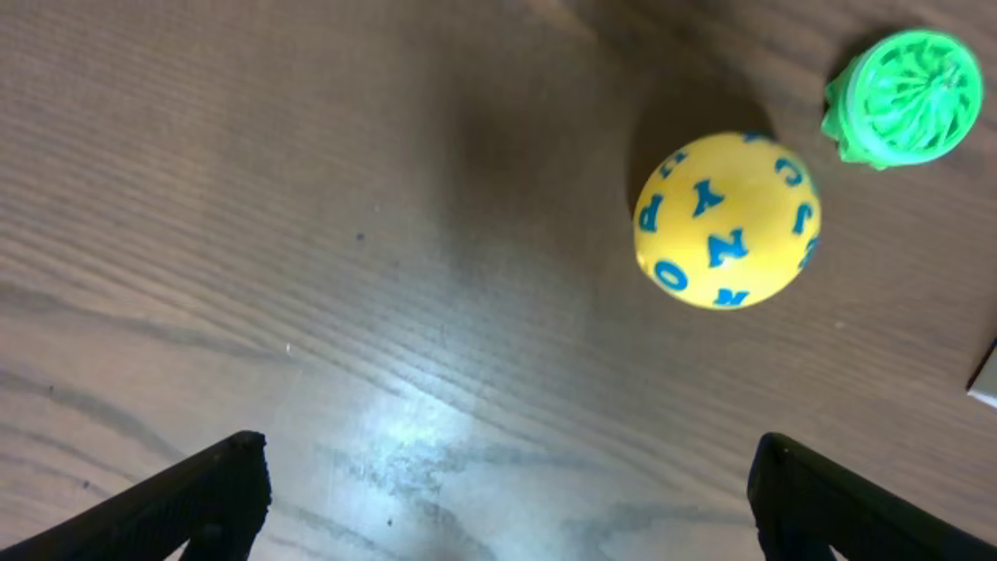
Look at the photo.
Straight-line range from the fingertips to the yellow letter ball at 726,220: 11.7 centimetres.
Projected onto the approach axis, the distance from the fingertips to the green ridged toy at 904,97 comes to 14.2 centimetres.
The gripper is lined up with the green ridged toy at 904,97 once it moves 16.1 centimetres right and 5.0 centimetres up.
